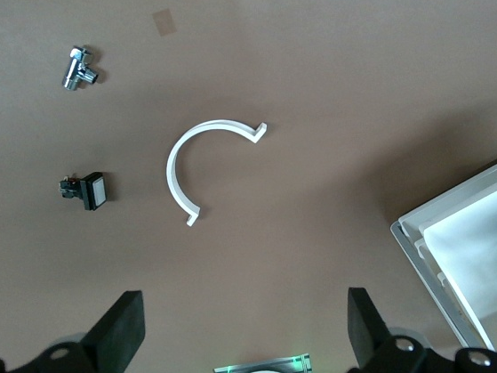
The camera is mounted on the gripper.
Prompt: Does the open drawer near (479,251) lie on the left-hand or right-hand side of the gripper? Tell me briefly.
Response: From what I can see, right.

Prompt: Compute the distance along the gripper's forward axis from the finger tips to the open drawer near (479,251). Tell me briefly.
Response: Still 263mm.

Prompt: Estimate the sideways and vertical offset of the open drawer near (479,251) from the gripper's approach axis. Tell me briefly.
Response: You'd move 276mm right and 70mm down.

